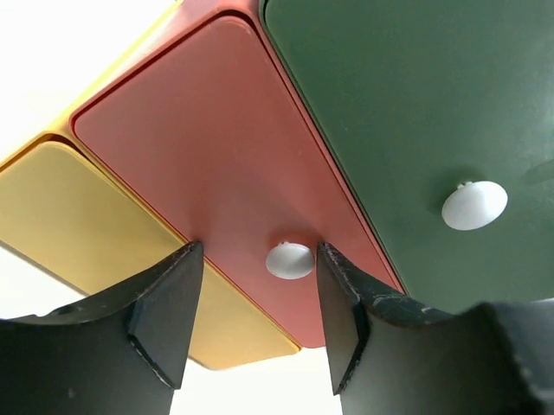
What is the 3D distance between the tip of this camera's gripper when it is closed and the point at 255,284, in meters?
0.023

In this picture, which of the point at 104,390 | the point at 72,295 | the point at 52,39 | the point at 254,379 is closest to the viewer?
the point at 104,390

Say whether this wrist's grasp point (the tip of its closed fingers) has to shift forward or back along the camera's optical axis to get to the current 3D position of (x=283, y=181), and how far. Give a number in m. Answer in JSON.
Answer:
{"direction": "back", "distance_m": 0.029}

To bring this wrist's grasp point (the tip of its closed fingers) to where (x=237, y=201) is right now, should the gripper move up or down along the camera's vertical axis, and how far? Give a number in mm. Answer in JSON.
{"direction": "up", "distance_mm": 20}

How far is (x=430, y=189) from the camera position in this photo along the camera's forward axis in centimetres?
12.3

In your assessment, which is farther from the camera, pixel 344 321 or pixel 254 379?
pixel 254 379

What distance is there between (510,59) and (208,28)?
8.3cm

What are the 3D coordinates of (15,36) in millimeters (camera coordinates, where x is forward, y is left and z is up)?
(199, 151, 103)

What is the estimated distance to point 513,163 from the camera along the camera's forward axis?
116 mm

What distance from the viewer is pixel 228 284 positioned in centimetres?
16.3

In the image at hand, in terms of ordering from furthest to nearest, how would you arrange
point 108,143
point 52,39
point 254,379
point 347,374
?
point 254,379 → point 52,39 → point 108,143 → point 347,374

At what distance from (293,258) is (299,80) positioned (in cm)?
7.3

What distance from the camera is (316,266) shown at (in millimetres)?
153

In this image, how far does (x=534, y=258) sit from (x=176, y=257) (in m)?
0.154

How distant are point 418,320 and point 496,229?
98 millimetres

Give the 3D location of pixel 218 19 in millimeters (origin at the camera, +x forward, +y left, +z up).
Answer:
(86, 13, 49)

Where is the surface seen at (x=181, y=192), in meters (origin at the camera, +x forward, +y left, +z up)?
(0.124, 0.033, 0.007)

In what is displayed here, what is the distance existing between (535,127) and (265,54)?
89 mm

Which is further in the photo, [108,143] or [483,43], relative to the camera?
[108,143]

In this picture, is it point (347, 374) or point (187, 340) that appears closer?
point (347, 374)

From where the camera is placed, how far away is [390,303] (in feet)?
0.261

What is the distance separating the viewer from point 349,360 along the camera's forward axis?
0.279 feet

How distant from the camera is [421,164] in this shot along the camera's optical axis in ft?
0.380

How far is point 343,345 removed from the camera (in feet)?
0.302

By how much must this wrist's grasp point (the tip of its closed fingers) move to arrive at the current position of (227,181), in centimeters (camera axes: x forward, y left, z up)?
(-2.9, 1.0, 2.7)

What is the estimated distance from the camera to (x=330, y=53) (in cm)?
9.1

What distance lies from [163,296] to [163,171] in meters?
0.044
